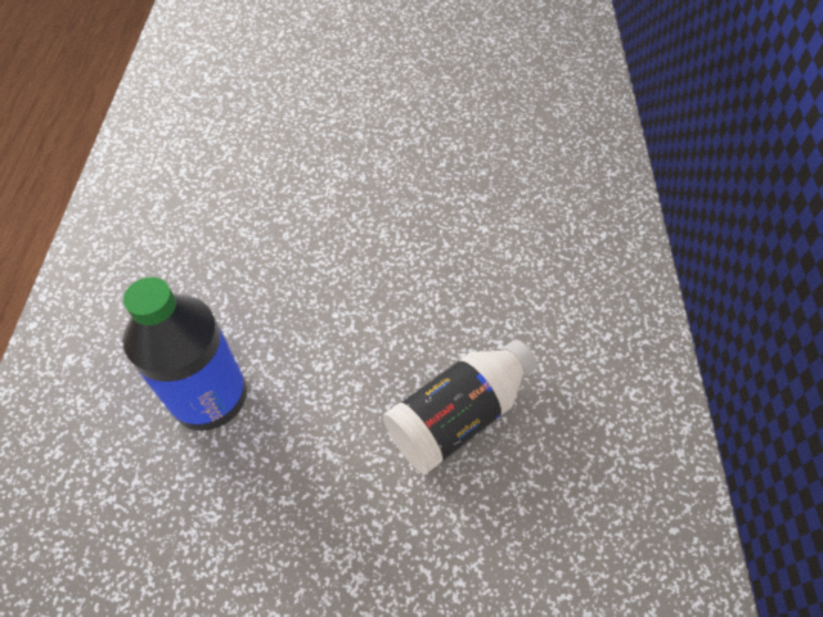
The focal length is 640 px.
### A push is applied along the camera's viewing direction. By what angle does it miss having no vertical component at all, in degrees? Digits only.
57

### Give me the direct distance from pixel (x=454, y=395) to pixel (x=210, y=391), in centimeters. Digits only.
18.4

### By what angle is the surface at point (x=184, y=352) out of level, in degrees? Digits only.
57

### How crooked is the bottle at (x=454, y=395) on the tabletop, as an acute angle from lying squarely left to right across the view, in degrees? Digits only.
38

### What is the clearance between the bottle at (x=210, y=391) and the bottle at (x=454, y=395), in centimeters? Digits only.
12.1

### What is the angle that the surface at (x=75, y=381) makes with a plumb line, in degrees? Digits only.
90

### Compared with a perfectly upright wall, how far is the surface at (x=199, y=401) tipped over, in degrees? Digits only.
0

